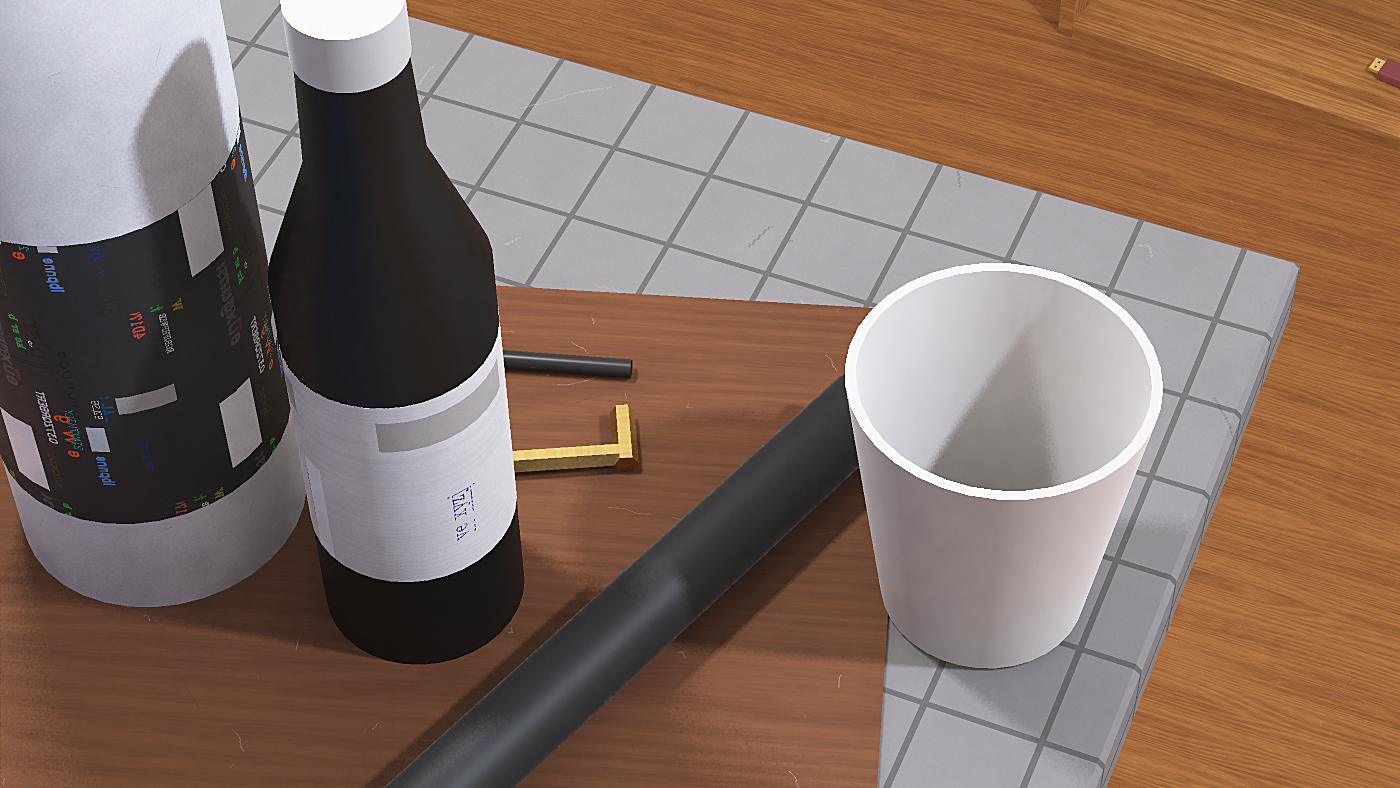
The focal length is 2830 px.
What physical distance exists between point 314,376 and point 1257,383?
33.2 centimetres

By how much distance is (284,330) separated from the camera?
0.744 meters

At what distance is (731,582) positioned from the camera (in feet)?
2.752

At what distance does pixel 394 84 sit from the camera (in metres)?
0.690

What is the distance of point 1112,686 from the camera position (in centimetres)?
82.8

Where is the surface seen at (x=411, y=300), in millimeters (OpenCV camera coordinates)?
(-74, -24, 726)

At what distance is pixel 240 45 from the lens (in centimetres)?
101.9

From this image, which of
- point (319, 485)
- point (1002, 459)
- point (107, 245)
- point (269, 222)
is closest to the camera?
point (107, 245)

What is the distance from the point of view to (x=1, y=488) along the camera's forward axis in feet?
2.891

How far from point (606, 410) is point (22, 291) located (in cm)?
21.5

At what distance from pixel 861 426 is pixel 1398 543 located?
126.3 centimetres

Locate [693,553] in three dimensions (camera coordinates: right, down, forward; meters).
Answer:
(-0.002, 0.047, 0.829)

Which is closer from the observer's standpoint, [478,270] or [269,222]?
[478,270]

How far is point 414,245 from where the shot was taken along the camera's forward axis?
0.720 m

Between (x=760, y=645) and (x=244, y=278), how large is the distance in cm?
18.7

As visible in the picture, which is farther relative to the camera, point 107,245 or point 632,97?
point 632,97

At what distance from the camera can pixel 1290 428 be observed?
2020 mm
